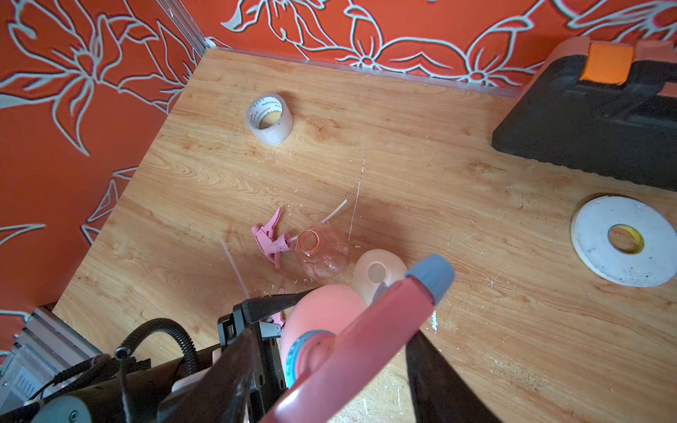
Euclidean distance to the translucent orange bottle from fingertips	23 cm
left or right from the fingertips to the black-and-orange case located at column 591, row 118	Right
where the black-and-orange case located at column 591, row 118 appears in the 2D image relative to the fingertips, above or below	Above
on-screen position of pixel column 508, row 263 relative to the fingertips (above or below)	Above
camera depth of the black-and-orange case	28 cm
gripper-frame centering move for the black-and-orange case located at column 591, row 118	Right: 31 cm, up: 5 cm
